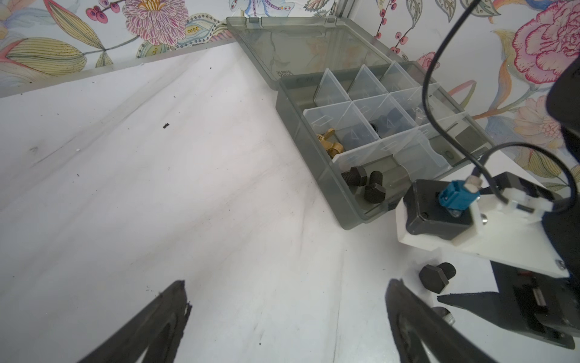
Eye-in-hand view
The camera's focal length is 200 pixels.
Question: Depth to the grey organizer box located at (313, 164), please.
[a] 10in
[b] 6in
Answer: [a] 10in

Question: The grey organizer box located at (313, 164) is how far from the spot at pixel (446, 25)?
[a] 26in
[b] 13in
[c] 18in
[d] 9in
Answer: [c] 18in

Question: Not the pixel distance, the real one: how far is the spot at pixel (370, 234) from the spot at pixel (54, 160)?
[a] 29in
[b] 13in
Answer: [b] 13in

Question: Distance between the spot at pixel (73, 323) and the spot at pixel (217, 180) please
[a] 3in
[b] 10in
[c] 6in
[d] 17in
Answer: [c] 6in

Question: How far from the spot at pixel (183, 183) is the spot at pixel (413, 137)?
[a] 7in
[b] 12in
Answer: [b] 12in

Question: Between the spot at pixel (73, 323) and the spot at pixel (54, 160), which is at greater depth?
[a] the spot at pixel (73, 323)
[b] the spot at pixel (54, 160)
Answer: [b] the spot at pixel (54, 160)

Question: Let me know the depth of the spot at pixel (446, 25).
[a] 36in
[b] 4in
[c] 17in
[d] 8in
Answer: [c] 17in

